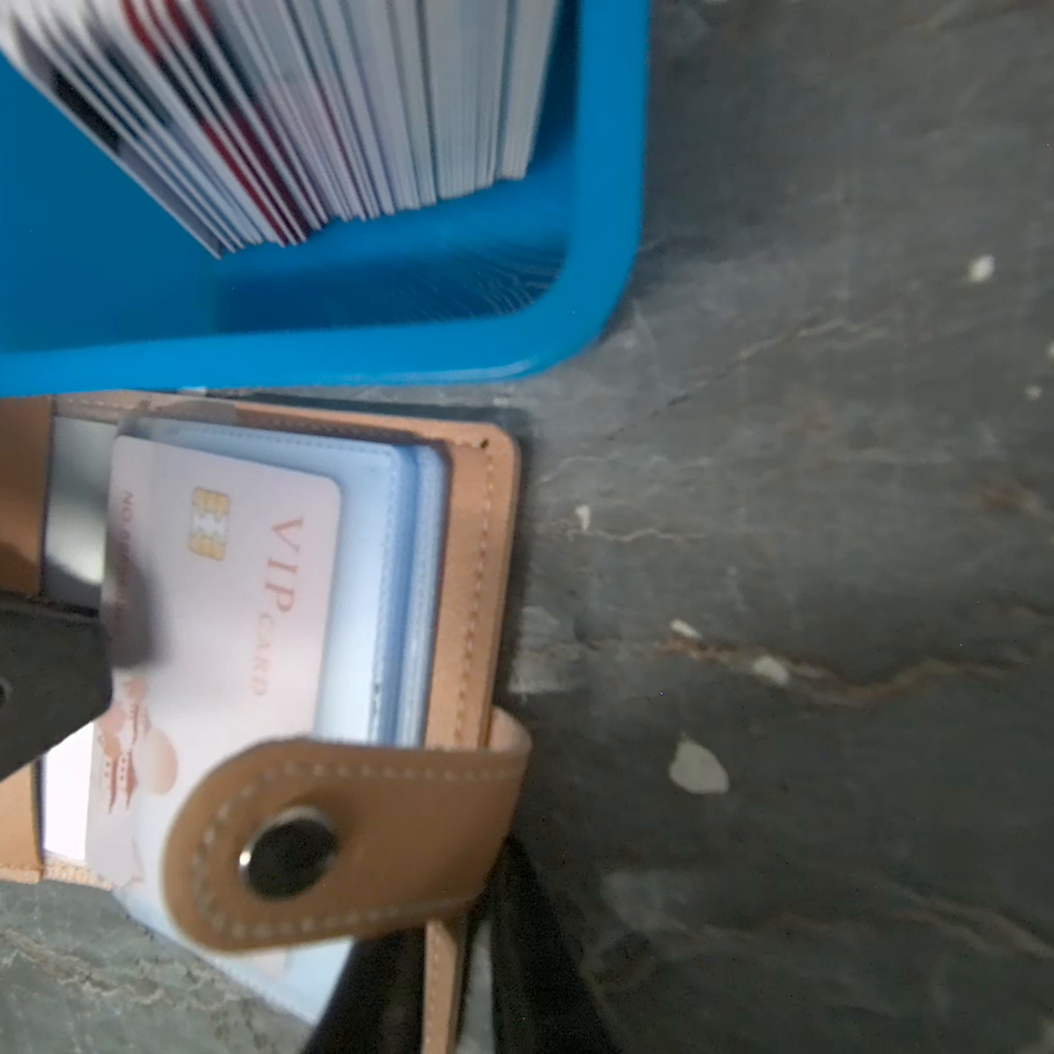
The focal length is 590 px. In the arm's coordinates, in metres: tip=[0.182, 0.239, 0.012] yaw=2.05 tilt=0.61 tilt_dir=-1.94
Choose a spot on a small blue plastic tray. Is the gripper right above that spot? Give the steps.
Small blue plastic tray: at (83, 265)
Spot straight below the gripper: (469, 865)
Offset right in the image ≈ -0.055 m
Offset up in the image ≈ 0.088 m
Image right, in the arm's axes = (cos(yaw), sin(yaw)) = (cos(2.05), sin(2.05)) = (-0.461, 0.887)
Image up, in the arm's axes = (-sin(yaw), cos(yaw)) = (-0.887, -0.461)
Move = offset right · image right + offset up · image up = -0.055 · (-0.461, 0.887) + 0.088 · (-0.887, -0.461) = (-0.053, -0.089) m
Target = tip + move = (0.182, 0.239) + (-0.053, -0.089) = (0.129, 0.150) m
Distance to move = √((-0.053)² + (-0.089)²) = 0.104 m
Lined up (within 0.02 m)? 0.104 ≥ 0.02, so no
